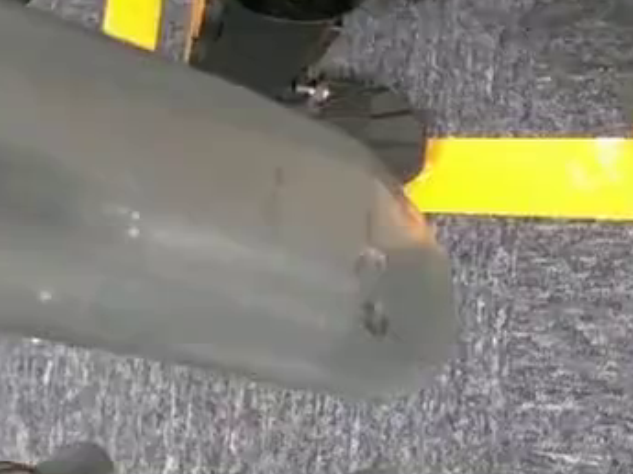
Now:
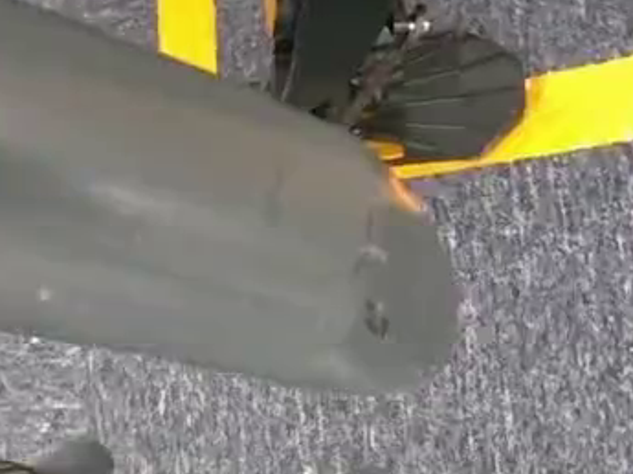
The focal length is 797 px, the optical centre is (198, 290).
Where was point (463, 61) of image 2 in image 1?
[373, 111]
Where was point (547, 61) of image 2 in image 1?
[450, 126]
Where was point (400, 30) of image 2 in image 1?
[300, 93]
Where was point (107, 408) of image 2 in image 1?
out of view
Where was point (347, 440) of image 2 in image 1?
[209, 439]
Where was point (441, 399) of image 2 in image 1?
[299, 417]
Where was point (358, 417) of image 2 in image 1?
[223, 420]
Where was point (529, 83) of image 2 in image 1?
[430, 143]
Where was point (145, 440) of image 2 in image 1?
[25, 407]
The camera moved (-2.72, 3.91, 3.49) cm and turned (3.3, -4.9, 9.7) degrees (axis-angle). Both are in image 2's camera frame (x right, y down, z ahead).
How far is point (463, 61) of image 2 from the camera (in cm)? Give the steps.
Same point in image 1: (373, 111)
Lens distortion: small
With the camera's turn undone = (373, 111) rotated by (-3.3, 4.9, -9.7) degrees = (414, 122)
Shift in y = 122 − 61 = 61 px
Pixels from centre = 122 − 290 = -168 px
Depth = (focal length × move down − pixels from centre × move ahead) / shift = (797 × 3.91 − (-168) × 3.49) / 61 = (3116.27 − (-586.32)) / 61 = 3702.59 / 61 = 60.7 cm
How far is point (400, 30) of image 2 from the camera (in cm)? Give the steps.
Same point in image 1: (300, 93)
Lens distortion: small
With the camera's turn undone = (300, 93) rotated by (-3.3, 4.9, -9.7) degrees = (337, 119)
Shift in y = 119 − 30 = 89 px
Pixels from centre = 119 − 290 = -171 px
Depth = (focal length × move down − pixels from centre × move ahead) / shift = (797 × 3.91 − (-171) × 3.49) / 89 = (3116.27 − (-596.79)) / 89 = 3713.06 / 89 = 41.7 cm
